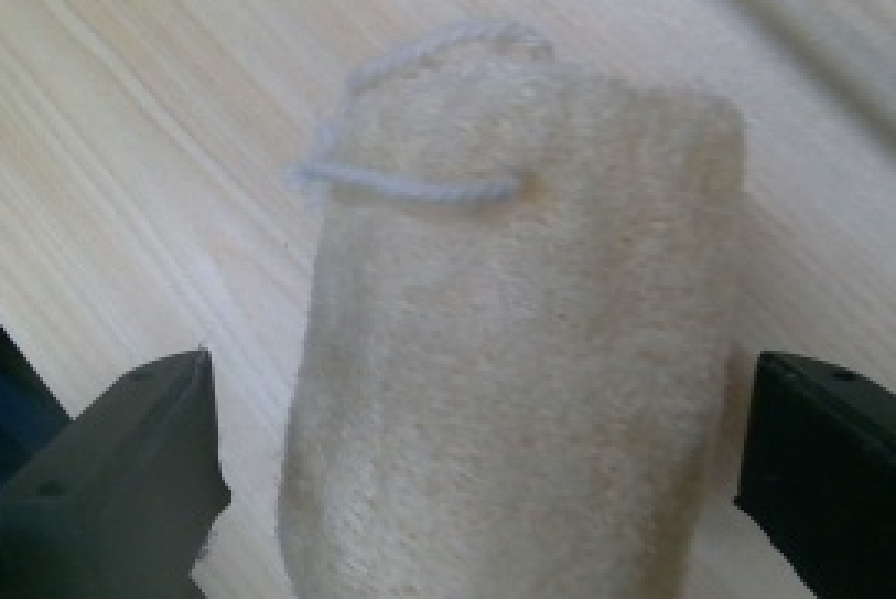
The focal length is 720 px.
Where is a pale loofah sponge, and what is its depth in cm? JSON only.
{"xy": [510, 388], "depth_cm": 8.7}
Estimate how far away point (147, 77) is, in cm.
17.8
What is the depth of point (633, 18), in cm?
13.1
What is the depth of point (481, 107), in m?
0.09
